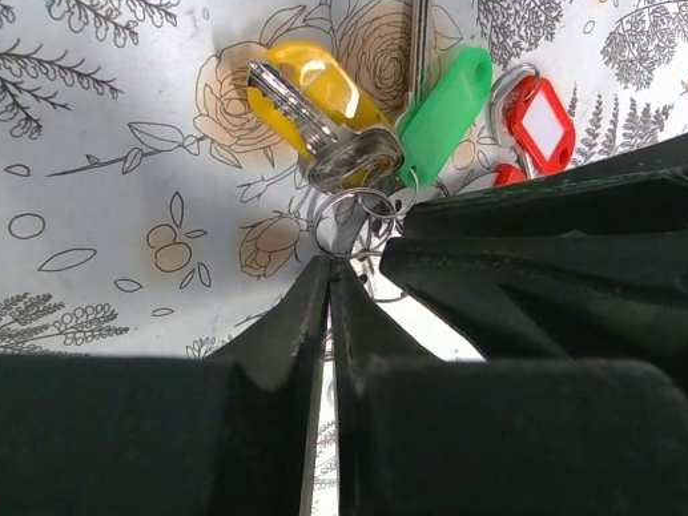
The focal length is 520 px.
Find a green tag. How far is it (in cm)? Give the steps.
Position in the image: (435, 129)
Edge pixels: (401, 180), (487, 52)
Size in the image = √((487 - 401)² + (180 - 52)²) = 154 px
Real size ≈ 4.6 cm
Depth = focal length · real size / size in the image = 520 · 4.6 / 154 = 15.5 cm
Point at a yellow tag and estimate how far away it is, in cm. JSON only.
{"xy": [306, 63], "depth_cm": 11.7}
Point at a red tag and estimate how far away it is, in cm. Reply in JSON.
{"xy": [539, 124], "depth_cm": 18.1}
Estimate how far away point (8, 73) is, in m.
0.094
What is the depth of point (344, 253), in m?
0.154
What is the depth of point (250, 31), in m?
0.116
